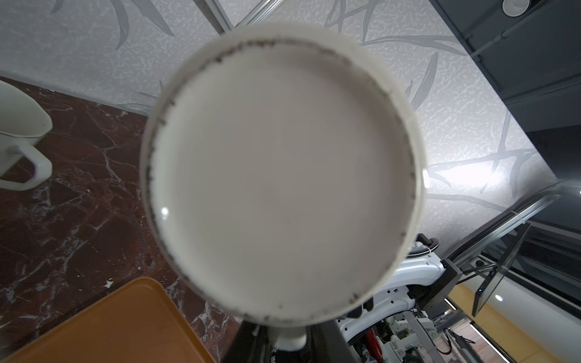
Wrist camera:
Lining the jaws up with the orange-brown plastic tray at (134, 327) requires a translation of 0.22 metres left and 0.22 metres down.
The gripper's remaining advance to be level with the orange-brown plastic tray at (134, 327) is 0.12 metres.
